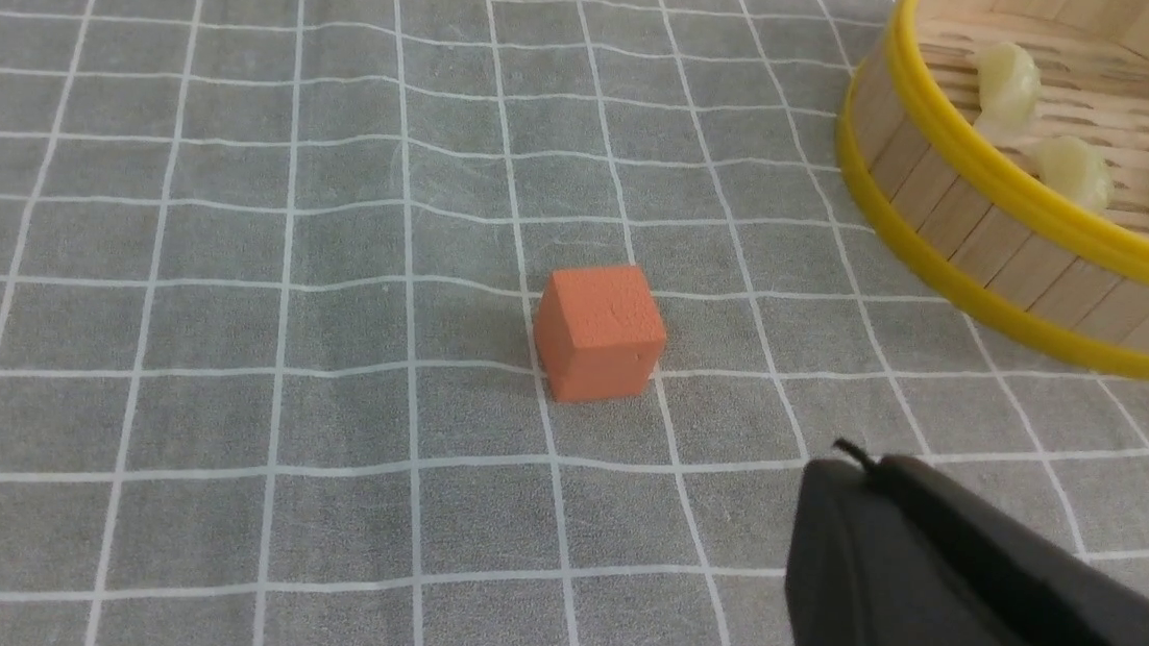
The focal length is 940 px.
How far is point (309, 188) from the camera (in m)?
0.393
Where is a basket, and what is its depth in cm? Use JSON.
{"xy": [1045, 267], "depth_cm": 37.2}
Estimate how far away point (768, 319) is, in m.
0.383
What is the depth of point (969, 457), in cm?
35.4
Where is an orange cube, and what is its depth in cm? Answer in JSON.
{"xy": [600, 334], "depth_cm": 32.5}
